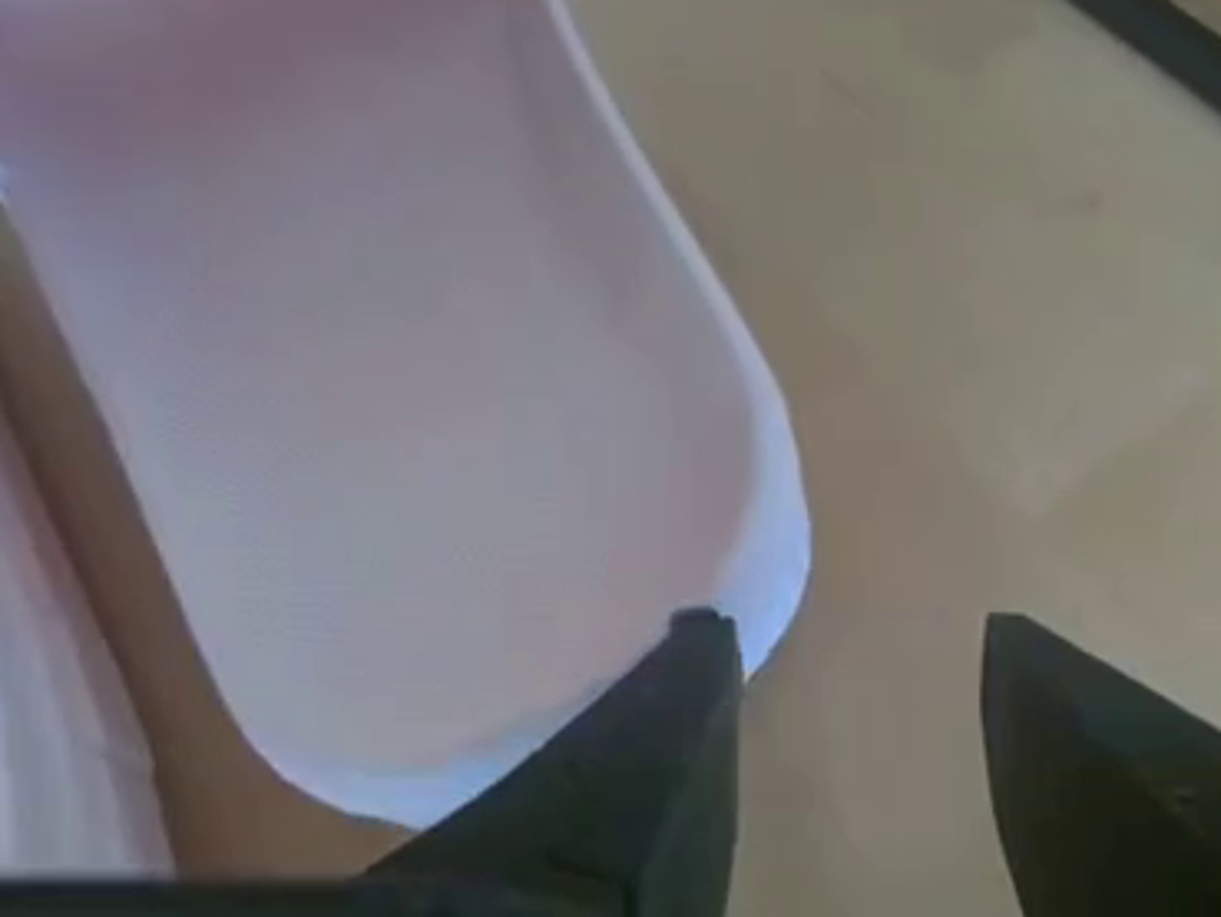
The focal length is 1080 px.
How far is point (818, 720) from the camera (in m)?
0.138
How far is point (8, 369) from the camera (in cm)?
17.9
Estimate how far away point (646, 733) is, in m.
0.078
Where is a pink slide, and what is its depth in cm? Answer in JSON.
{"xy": [342, 345], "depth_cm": 16.2}
